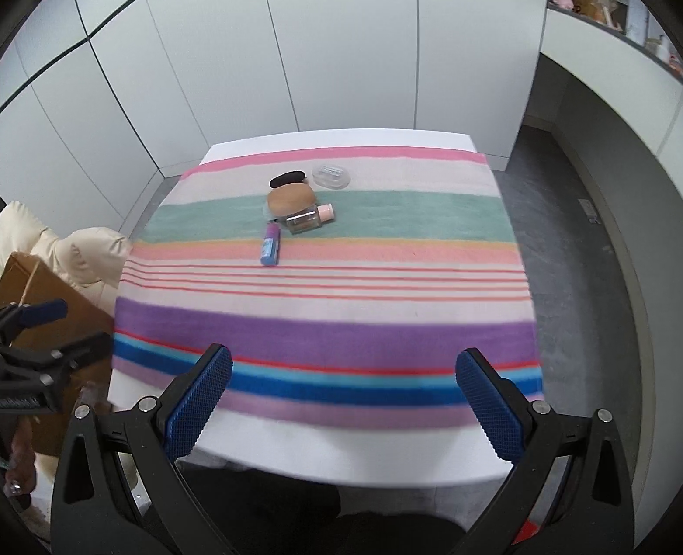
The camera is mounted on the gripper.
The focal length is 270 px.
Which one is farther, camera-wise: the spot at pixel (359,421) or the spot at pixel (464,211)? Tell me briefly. Probably the spot at pixel (464,211).
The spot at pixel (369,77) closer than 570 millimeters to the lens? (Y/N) N
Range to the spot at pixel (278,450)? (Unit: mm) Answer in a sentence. It's 226 millimeters away.
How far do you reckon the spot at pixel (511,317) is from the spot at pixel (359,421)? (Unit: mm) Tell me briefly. Close to 201 millimeters.
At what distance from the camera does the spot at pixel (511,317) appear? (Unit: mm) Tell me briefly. 262 millimeters, roughly.
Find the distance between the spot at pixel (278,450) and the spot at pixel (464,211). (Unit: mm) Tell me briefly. Approximately 371 millimeters.
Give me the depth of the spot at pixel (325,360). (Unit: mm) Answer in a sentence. The camera is 267 millimeters from the spot at pixel (325,360).
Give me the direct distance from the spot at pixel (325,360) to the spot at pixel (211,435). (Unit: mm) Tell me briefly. Approximately 159 millimeters.
